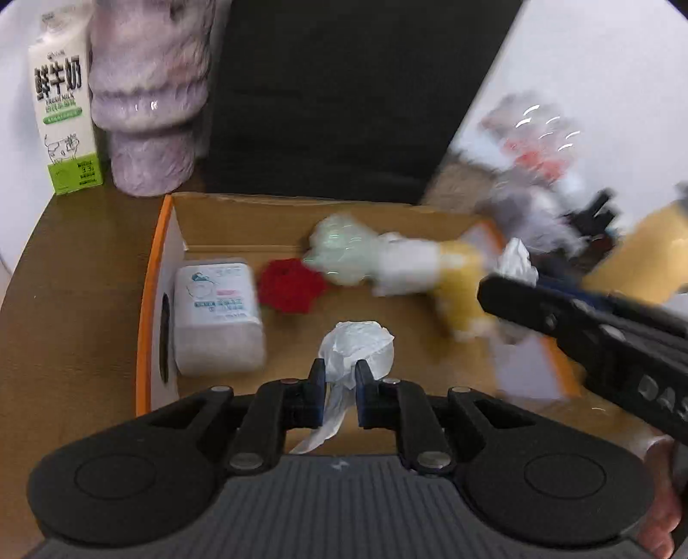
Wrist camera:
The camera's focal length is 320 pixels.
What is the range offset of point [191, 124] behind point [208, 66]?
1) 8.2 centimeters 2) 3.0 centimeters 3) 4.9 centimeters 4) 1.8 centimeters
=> 3) 4.9 centimeters
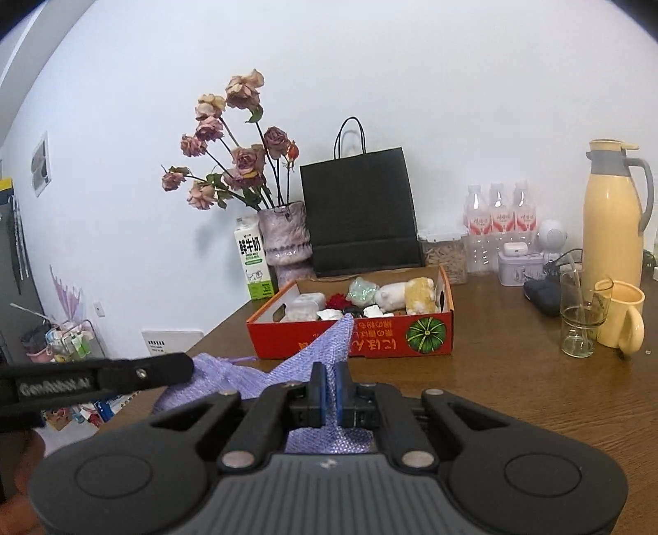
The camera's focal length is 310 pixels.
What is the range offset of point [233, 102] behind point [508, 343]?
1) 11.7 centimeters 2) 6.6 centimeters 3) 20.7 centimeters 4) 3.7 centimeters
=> 2) 6.6 centimeters
